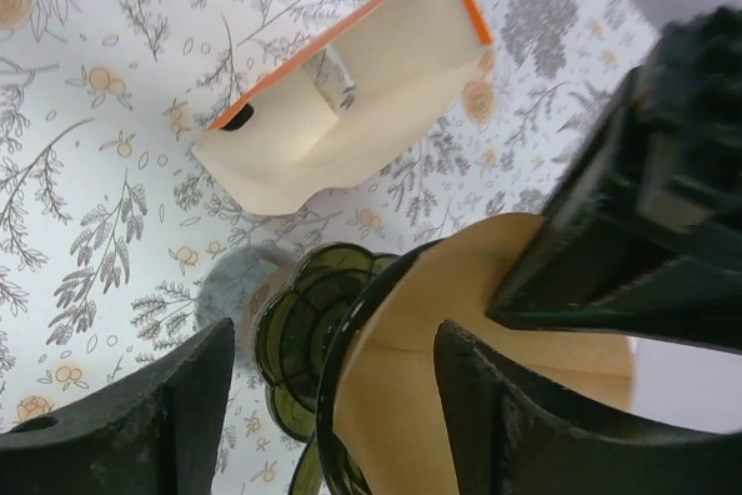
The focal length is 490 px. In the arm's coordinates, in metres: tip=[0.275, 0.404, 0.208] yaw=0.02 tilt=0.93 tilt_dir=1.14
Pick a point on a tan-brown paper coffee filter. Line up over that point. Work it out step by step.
Tan-brown paper coffee filter: pixel (387, 409)
Where the gripper would land: (333, 332)
Offset right in the picture ≈ 0.024 m
Offset up in the picture ≈ -0.029 m
Picture right, in the arm's axes = (cos(yaw), sin(yaw)) = (cos(0.02), sin(0.02)) = (1.000, 0.020)
Picture up, in the arm's axes = (-sin(yaw), cos(yaw)) = (-0.020, 1.000)
Move = offset right × picture right + offset up × picture up = 0.024 × (1.000, 0.020) + (-0.029) × (-0.020, 1.000) = (0.025, -0.029) m
Goal = tip + move = (0.275, 0.404) + (0.025, -0.029) = (0.300, 0.375) m
Distance to move = √(0.025² + (-0.029)²) = 0.038 m
Lined up before the move (within 0.02 m)? 0.038 ≥ 0.02, so no
